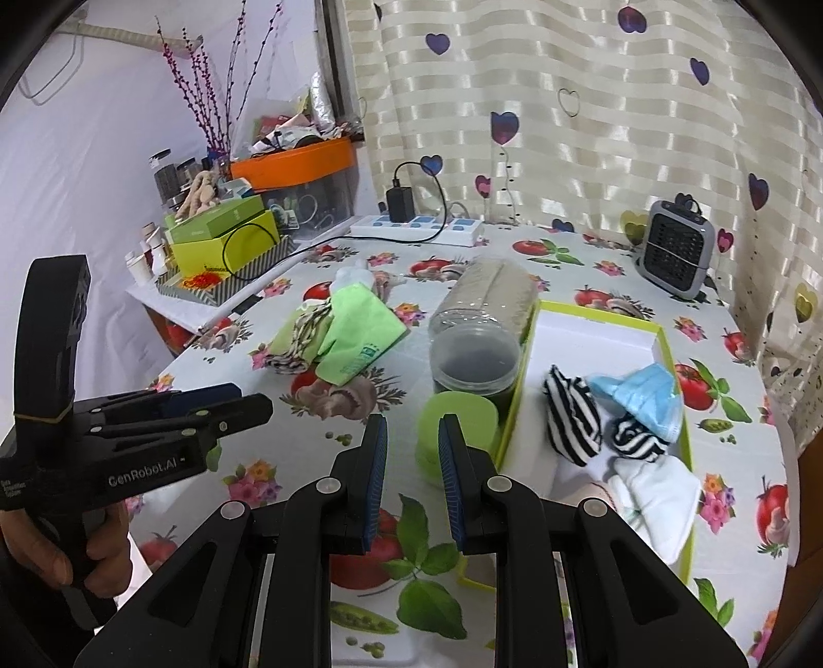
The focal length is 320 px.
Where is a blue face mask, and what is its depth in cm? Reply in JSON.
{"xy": [647, 395], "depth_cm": 17.2}
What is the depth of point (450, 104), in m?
0.46
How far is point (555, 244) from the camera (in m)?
0.51
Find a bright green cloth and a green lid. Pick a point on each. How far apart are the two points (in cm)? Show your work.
Bright green cloth: pixel (364, 330), depth ≈ 34.1 cm
Green lid: pixel (476, 413), depth ≈ 19.0 cm
Offset across the image ≈ 10.7 cm
Depth offset = 34.1 − 19.0 = 15.1 cm
Straight-line distance = √(offset across the image² + depth offset²) = √(10.7² + 15.1²) = 18.5 cm
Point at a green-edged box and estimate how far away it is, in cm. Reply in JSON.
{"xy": [212, 223], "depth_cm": 48.2}
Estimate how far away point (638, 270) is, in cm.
42.6
